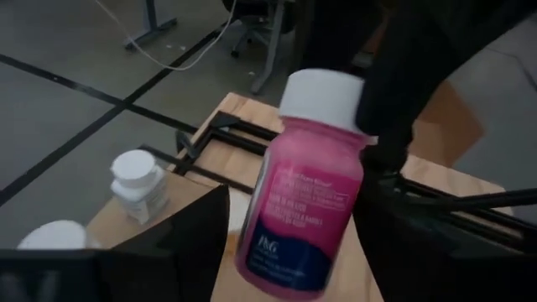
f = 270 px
Q: Approaching the white bottle @ (138, 184) to sweep it apart from the pink bottle @ (312, 172): come at it from the left or right, in camera terms?
A: right
Q: If a pointer moved straight across the picture from left to right, would it pass the pink bottle @ (312, 172) before the white bottle @ (138, 184)?
A: no
Q: When painting this scene from back to front, would the white bottle @ (138, 184) be painted before the pink bottle @ (312, 172)?
A: yes
